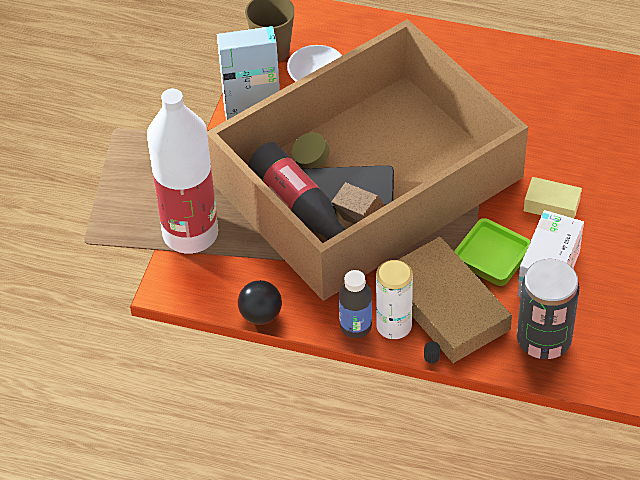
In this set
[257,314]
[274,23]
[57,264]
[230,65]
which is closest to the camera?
[257,314]

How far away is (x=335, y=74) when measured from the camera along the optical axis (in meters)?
2.858

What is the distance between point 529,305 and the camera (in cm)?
254.4

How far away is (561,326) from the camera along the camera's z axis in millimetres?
2565

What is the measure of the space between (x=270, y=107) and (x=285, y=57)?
0.242m

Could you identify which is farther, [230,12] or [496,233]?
[230,12]

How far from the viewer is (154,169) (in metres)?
2.643

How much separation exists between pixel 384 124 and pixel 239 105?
24.0 centimetres

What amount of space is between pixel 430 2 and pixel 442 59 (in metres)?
1.581

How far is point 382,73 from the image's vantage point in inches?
115.69

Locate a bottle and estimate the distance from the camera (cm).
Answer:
(295, 189), 275.3 cm

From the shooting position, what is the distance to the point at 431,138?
9.510 feet

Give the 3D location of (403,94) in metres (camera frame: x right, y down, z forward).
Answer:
(0.139, -0.242, 2.961)

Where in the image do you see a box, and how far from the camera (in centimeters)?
(356, 203), 272.4 centimeters

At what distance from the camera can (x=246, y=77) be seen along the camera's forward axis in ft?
9.355

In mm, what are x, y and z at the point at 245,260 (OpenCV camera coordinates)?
(-116, 32, 2761)

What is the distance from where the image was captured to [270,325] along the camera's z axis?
2683mm

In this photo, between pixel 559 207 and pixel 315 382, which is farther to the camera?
pixel 315 382

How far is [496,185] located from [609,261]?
216mm
